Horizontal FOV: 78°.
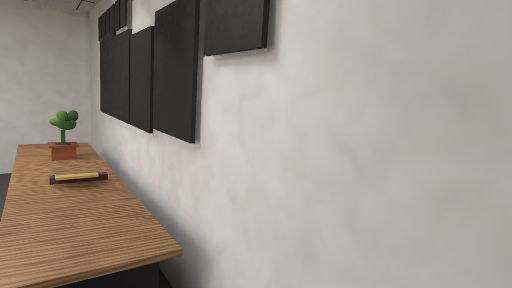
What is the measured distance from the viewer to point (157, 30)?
136.80 inches

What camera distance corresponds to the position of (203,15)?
2753 mm

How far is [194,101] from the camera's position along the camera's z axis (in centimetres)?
279.9

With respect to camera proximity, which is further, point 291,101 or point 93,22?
point 93,22

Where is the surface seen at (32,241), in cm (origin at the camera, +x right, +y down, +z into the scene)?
(-173.6, 75.7, 247.9)

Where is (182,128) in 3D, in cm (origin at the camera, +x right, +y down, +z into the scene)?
(-68.6, -14.5, 297.9)

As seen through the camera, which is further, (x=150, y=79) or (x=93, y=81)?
(x=93, y=81)

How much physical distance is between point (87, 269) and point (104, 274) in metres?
0.12

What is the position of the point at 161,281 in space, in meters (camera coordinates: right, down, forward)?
(-1.102, 1.603, 3.721)

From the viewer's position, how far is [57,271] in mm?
2107

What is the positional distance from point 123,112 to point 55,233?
2.62m

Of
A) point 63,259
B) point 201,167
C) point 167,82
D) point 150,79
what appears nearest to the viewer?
point 63,259

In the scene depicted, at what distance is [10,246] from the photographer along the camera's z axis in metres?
2.38

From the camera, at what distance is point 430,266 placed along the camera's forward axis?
122.2cm

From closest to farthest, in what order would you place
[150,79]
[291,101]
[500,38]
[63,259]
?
1. [500,38]
2. [291,101]
3. [63,259]
4. [150,79]

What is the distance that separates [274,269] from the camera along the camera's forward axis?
203.7 centimetres

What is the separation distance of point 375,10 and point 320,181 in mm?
850

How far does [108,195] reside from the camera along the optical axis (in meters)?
3.63

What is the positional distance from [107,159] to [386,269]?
6436mm

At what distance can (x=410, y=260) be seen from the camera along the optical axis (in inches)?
50.70

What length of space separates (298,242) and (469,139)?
1.06 meters

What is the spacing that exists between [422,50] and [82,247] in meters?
2.58

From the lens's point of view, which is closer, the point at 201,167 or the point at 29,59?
the point at 201,167
